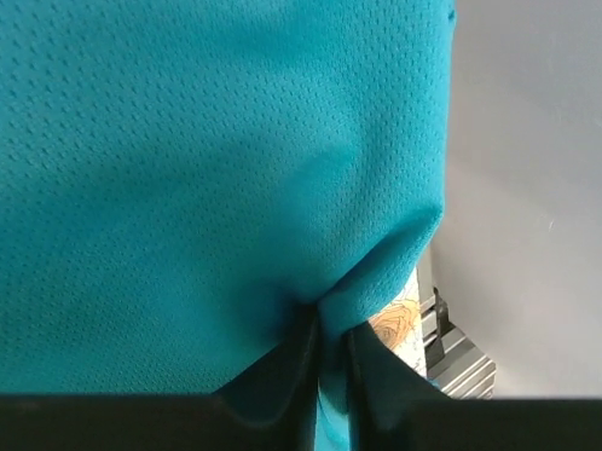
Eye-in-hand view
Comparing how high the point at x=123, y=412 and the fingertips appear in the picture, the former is lower.
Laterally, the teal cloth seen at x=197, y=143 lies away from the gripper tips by 2.8 cm to the left.
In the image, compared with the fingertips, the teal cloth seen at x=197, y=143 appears higher.
